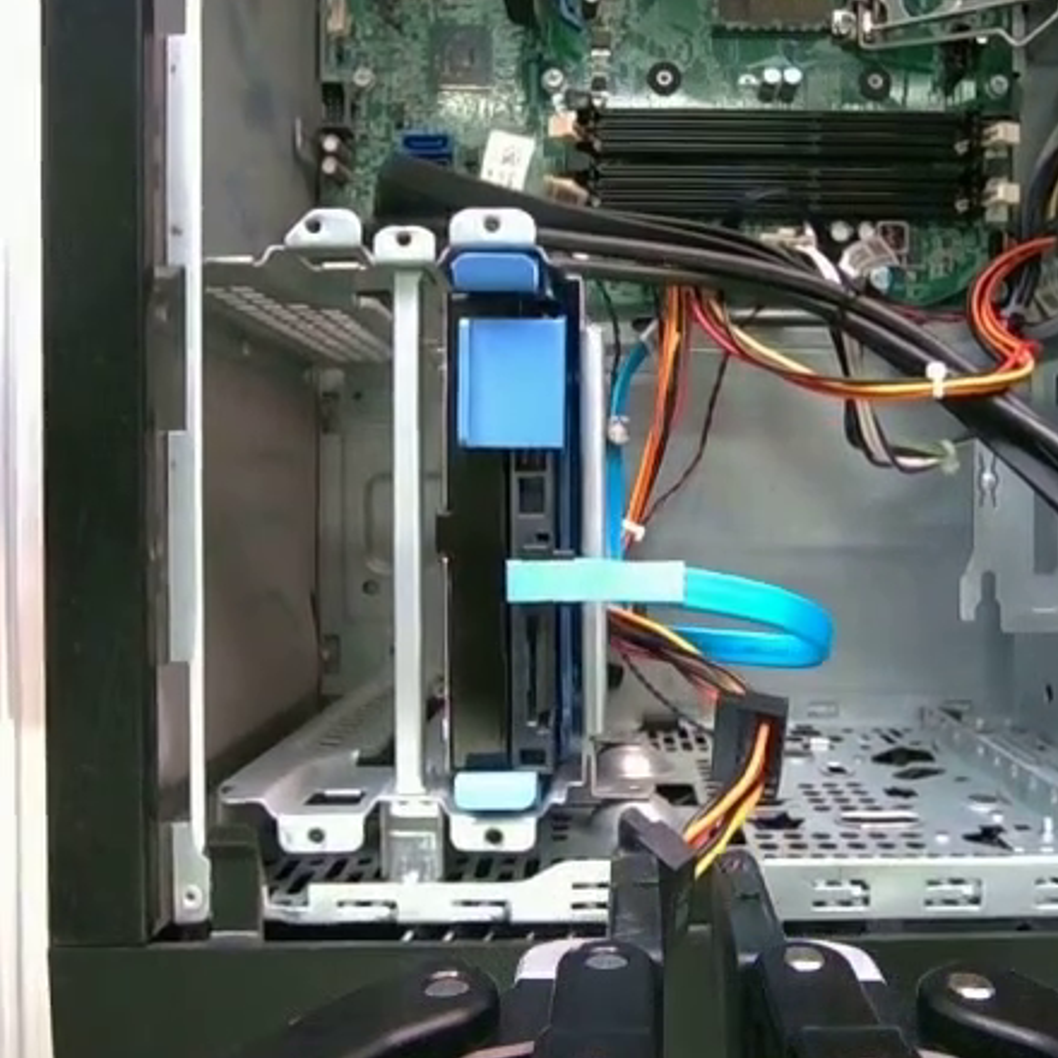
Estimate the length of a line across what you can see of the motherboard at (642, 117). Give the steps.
Physical size ≈ 22.7 cm
Edges: (328, 117), (989, 117)
Size in pixels = 989 - 328 = 661 px
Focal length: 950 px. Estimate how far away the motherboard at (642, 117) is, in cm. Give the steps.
Depth = focal length * physical size / size in pixels = 950 * 22.7 / 661 = 32.6 cm
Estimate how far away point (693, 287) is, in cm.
27.6
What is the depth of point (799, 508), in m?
0.355
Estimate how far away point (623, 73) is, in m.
0.333
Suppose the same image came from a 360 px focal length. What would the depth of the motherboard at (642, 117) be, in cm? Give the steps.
Depth = focal length * physical size / size in pixels = 360 * 22.7 / 661 = 12.4 cm
